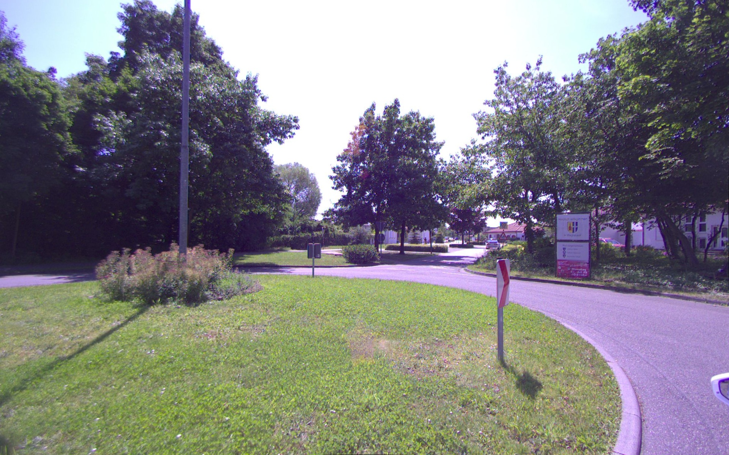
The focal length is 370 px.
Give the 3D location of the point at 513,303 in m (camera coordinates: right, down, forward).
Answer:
(3.03, 1.46, 7.74)

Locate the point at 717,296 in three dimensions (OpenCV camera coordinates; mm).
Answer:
(9258, 1683, 9874)

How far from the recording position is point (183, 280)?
6259mm

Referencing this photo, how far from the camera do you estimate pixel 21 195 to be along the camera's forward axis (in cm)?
1659

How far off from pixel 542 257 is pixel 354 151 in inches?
743

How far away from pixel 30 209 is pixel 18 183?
446 centimetres

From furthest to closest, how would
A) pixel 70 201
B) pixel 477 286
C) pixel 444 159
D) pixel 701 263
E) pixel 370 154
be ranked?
pixel 370 154, pixel 444 159, pixel 70 201, pixel 701 263, pixel 477 286

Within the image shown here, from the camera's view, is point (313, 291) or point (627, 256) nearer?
point (313, 291)

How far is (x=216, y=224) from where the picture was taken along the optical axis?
96.5 feet

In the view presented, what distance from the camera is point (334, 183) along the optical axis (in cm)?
3624

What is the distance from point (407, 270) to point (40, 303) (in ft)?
41.5

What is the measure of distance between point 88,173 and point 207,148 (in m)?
5.66

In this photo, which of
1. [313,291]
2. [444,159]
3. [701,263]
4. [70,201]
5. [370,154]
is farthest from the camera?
[370,154]

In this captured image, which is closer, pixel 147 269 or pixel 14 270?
pixel 147 269

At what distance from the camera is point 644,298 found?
382 inches

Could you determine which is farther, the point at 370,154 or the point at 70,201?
the point at 370,154

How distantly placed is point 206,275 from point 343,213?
25820 mm

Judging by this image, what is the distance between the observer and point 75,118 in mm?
20736

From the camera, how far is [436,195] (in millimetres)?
35012

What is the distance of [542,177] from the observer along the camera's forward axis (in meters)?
18.1

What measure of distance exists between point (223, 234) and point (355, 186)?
1208 cm

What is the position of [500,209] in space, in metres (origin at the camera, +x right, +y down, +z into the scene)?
(8.05, -1.22, 22.59)

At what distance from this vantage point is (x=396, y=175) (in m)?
30.7
